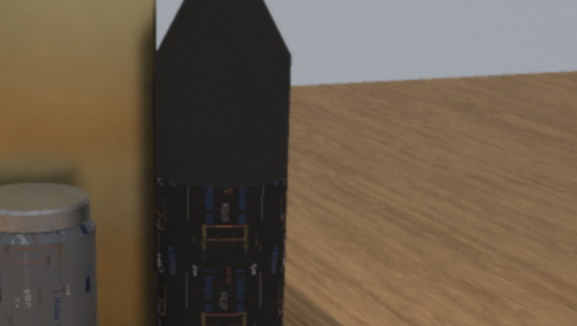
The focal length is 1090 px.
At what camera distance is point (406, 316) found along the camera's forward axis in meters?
2.60

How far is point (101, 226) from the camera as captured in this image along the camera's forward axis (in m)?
0.75

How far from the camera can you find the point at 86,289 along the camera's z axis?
0.68 meters

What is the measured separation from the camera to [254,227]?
69.3cm

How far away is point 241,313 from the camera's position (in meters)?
0.70

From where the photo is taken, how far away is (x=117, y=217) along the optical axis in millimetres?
751

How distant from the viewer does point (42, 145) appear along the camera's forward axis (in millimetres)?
725
